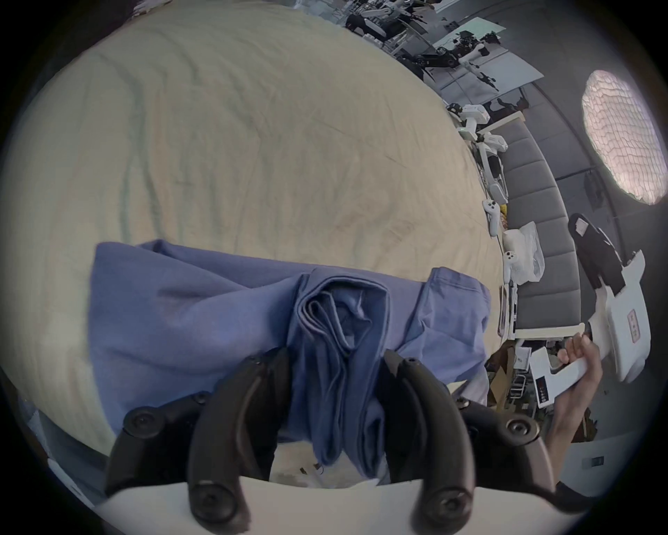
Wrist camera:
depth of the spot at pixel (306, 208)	16.9 centimetres
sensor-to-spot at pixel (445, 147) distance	41.9 centimetres
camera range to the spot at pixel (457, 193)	38.2 centimetres
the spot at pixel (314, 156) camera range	18.2 centimetres
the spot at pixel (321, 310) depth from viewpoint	11.3 centimetres
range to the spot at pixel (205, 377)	8.8 centimetres
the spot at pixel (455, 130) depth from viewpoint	58.2 centimetres
